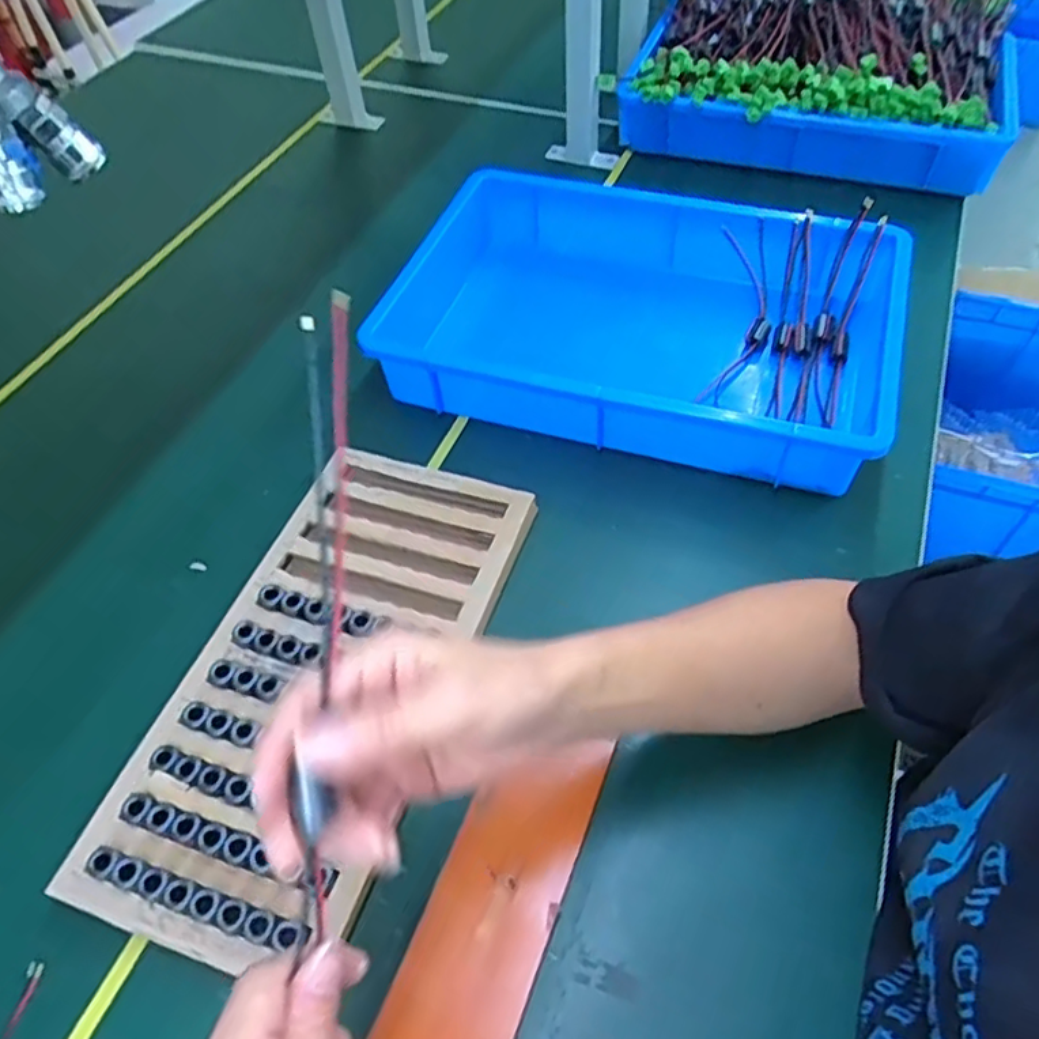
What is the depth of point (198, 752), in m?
0.515
